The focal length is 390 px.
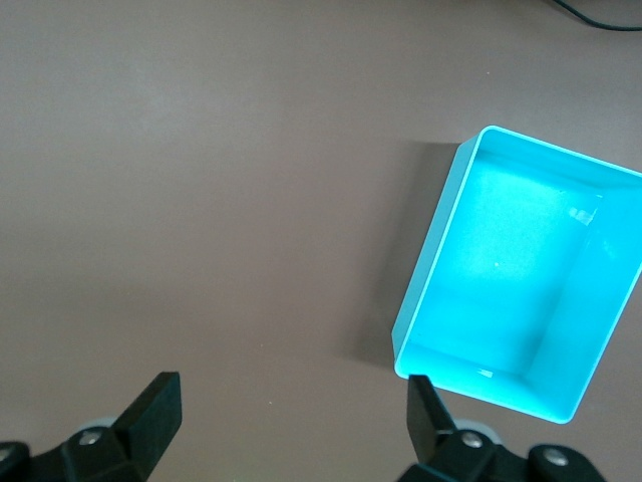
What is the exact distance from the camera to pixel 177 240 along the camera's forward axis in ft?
1.858

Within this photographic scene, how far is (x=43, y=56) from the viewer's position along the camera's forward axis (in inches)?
20.73

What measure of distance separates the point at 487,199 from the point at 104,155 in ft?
1.784

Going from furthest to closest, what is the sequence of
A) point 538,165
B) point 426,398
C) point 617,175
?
point 538,165
point 617,175
point 426,398

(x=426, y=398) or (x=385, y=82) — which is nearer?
(x=426, y=398)

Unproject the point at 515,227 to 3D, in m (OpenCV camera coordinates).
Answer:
(0.272, -0.021, 0.548)

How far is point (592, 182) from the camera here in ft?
1.681

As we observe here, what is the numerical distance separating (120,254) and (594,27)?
72.4 cm

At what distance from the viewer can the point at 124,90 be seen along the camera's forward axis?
532mm

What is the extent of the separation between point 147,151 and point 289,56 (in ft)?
0.777

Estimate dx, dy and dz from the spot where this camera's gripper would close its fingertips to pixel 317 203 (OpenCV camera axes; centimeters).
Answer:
(0.2, -11.5, 38.9)

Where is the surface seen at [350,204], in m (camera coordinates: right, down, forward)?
(0.038, -0.054, 0.552)

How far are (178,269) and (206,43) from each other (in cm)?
31.8

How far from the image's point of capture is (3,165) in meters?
0.553

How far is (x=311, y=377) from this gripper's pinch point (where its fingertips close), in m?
0.459

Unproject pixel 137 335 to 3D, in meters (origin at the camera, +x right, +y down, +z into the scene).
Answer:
(-0.285, 0.143, 0.593)

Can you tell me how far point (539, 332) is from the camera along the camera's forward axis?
22.58 inches

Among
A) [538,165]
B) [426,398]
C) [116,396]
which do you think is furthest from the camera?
[116,396]

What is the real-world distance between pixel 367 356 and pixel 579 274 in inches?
12.72

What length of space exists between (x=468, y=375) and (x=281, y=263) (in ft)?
1.009

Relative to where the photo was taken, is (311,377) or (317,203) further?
(311,377)

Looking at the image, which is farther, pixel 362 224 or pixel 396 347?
pixel 362 224

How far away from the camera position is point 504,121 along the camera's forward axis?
52.8 cm

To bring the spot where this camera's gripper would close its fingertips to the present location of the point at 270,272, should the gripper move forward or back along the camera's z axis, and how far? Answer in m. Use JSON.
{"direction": "forward", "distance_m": 0.408}

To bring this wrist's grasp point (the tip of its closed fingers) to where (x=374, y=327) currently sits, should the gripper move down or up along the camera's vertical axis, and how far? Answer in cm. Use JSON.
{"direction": "down", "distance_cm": 6.8}

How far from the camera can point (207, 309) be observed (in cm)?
58.4

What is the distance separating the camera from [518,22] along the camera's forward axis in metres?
0.507
